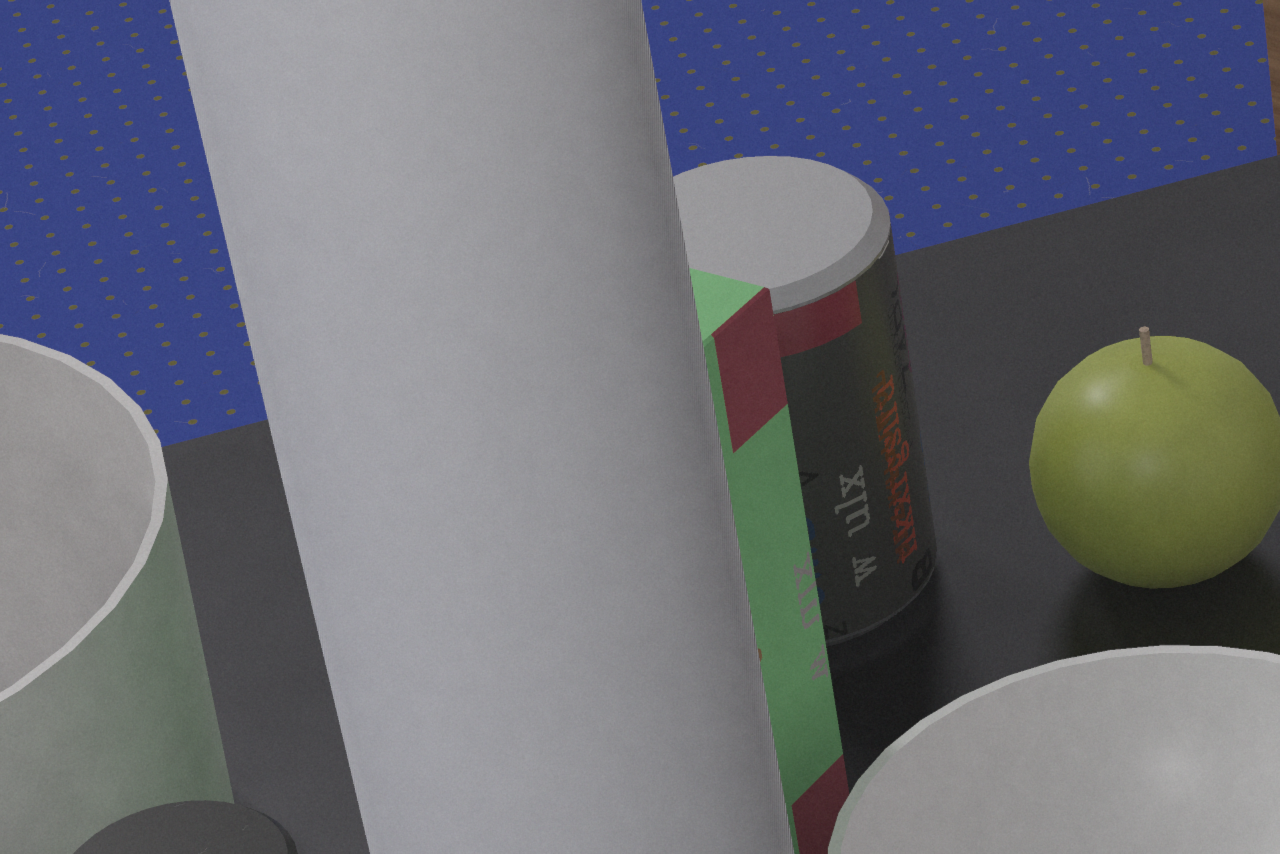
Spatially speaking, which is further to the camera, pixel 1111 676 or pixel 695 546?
pixel 1111 676

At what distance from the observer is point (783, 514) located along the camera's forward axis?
47.84 inches

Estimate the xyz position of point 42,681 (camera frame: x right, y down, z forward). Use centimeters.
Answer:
(-13.6, 5.8, 119.3)

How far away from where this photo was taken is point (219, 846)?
1.155 meters

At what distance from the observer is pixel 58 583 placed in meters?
1.355

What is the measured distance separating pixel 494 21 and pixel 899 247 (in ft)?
8.020

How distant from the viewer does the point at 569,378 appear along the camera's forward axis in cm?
87.0

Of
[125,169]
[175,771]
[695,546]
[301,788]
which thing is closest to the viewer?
[695,546]

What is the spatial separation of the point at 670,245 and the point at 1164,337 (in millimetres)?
481

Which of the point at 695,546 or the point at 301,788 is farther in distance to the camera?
the point at 301,788

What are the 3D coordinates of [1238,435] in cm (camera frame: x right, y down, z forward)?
(15.1, 0.2, 132.0)

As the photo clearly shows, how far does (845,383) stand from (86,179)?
222.7 cm

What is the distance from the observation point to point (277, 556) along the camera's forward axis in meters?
1.426

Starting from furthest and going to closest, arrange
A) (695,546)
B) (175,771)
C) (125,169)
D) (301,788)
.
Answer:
1. (125,169)
2. (301,788)
3. (175,771)
4. (695,546)

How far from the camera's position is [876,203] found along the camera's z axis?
1.322m

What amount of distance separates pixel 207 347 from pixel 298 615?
6.241 feet

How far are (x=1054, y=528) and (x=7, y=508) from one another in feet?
0.883

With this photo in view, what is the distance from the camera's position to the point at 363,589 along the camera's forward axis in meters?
0.899

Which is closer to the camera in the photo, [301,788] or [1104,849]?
[1104,849]

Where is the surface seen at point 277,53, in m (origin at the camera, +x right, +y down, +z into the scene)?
(-0.058, -0.060, 0.835)

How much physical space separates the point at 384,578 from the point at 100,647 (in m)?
0.327

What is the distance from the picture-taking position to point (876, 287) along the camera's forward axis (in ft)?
4.295

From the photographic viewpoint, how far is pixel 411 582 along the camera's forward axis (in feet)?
2.922
